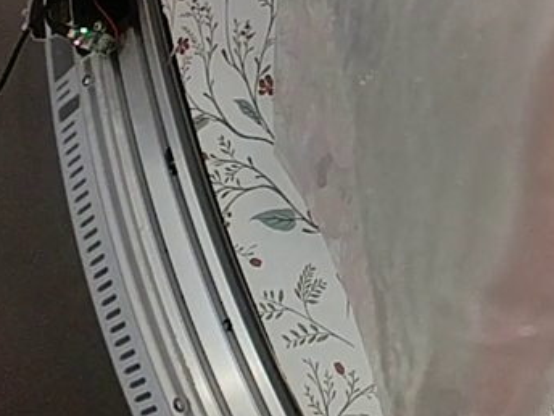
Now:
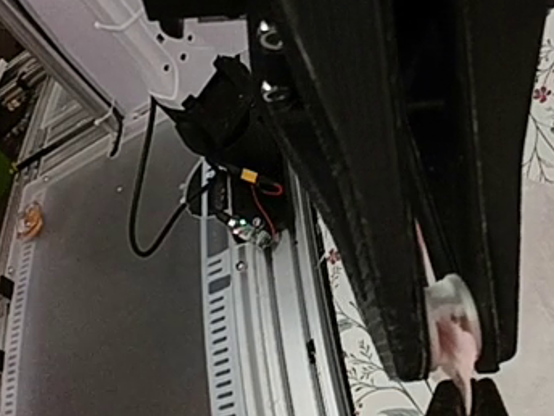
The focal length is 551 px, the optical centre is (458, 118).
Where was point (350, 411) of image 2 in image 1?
[220, 224]
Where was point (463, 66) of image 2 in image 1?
moved
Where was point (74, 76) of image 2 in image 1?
out of view
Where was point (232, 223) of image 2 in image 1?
[73, 33]
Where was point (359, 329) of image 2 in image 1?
[217, 123]
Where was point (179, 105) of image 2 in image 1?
out of view
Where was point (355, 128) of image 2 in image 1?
moved
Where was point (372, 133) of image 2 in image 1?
moved
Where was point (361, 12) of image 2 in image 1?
moved
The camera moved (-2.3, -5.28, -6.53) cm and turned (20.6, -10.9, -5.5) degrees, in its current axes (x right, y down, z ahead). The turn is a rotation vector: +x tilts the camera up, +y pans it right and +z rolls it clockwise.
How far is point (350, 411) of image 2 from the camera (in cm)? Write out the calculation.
Same point in image 1: (220, 224)
Lens distortion: too large to triangulate
Estimated depth ≈ 39.1 cm
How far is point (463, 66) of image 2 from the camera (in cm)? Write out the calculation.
Same point in image 1: it moved, so can't triangulate
Estimated depth ≈ 8.4 cm
